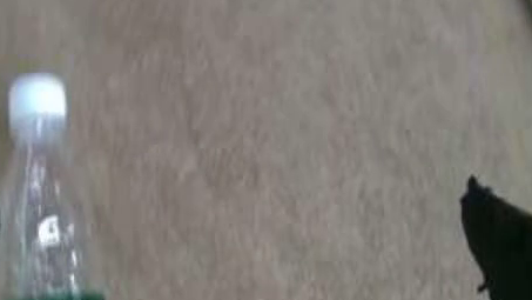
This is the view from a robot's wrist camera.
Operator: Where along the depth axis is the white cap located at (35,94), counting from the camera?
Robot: Around 31.0 centimeters.
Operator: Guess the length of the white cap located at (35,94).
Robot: I'd guess 3.1 centimeters.
